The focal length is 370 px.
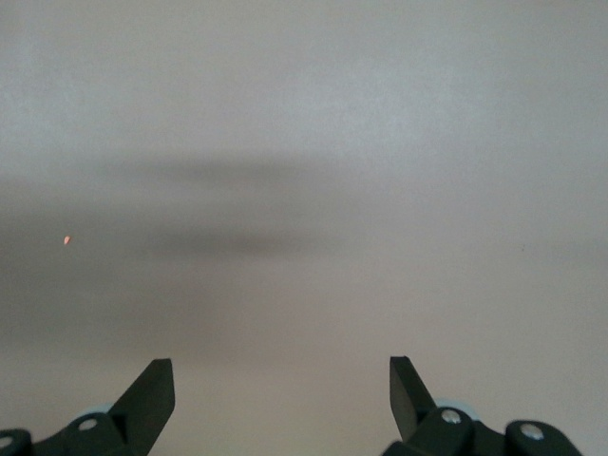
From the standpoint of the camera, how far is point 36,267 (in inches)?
21.36

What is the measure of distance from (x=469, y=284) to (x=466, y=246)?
0.059 m

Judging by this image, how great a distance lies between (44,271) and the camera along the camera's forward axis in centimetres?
54.4

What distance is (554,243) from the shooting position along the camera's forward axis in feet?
1.684

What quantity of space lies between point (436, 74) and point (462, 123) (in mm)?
72

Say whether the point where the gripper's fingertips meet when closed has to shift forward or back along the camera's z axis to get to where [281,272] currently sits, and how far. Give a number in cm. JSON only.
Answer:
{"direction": "forward", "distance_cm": 37.1}

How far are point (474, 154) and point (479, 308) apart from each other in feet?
0.739

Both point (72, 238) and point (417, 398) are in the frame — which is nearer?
point (417, 398)

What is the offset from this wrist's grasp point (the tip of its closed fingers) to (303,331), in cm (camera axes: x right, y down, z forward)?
(0.6, 9.4, 39.3)

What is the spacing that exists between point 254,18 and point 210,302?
1.286ft

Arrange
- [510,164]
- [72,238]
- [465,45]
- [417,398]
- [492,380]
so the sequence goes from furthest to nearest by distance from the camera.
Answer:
[492,380] > [72,238] > [510,164] > [465,45] > [417,398]

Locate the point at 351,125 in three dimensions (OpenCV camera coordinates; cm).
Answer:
(6.0, -13.6, 48.2)

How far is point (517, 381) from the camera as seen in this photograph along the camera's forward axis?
56.8 cm

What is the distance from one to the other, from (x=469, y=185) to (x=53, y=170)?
574 mm

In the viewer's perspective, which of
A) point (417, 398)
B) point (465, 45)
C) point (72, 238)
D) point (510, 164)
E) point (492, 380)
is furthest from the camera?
point (492, 380)

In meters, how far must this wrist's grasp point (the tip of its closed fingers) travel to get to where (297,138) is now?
0.371

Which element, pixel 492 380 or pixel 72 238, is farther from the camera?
pixel 492 380

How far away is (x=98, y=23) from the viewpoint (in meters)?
0.460

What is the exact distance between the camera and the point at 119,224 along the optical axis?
20.61 inches

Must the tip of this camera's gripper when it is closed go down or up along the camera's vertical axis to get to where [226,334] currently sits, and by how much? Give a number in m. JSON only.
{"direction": "down", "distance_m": 0.102}

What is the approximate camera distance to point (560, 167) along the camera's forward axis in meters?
0.488

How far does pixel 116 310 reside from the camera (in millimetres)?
556

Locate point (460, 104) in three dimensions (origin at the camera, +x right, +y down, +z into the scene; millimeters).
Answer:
(199, -162, 472)

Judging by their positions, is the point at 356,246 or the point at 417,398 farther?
the point at 356,246

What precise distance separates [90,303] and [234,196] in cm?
28.2

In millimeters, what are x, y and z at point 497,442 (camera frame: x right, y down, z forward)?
(52, 58, 100)

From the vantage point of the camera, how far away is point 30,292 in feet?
1.813
